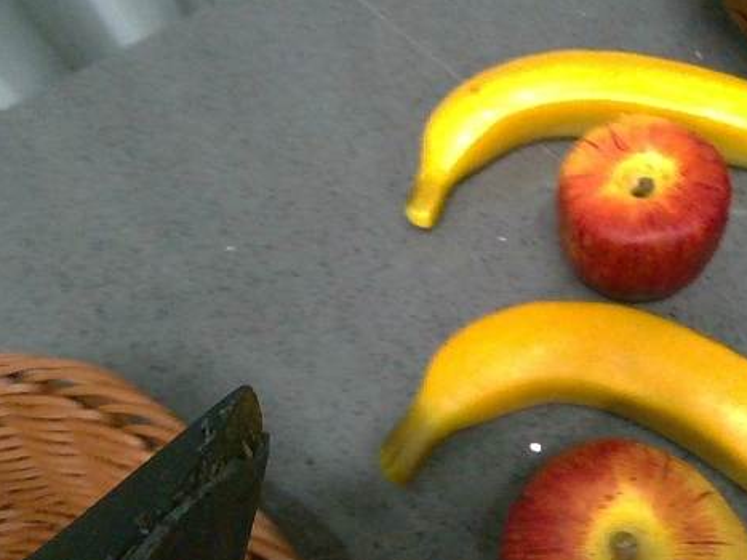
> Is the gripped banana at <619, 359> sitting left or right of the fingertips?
Right
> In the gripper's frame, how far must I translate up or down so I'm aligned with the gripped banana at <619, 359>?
7.3 cm down
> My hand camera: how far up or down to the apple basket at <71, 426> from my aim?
8.2 cm down
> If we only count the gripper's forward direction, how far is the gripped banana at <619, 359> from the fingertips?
Around 10.0 cm
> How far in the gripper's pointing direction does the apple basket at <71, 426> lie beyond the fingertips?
Around 7.6 cm
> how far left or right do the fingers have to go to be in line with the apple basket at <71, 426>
13.6 cm left
